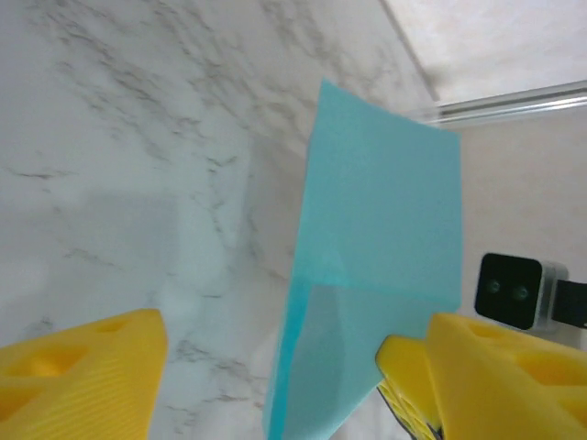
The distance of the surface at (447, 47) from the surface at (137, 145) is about 55.7 centimeters.
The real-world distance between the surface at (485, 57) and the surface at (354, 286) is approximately 59.0 centimeters.
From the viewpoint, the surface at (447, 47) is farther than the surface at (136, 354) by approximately 49.8 centimeters.
